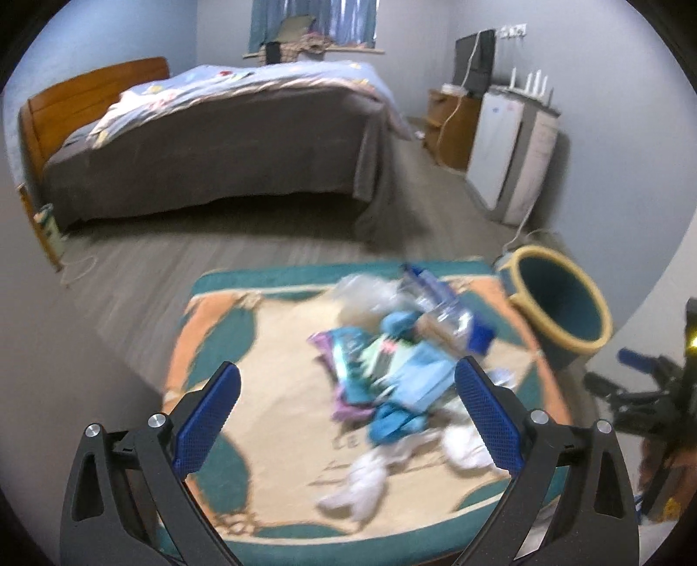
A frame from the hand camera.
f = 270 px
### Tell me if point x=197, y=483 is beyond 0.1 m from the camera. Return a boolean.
true

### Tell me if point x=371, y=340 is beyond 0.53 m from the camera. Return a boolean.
false

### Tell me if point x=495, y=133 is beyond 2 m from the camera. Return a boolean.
false

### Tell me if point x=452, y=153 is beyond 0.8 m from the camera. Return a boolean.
true

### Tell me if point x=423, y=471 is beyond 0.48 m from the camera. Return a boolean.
false

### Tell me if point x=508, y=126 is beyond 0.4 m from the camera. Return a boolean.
true

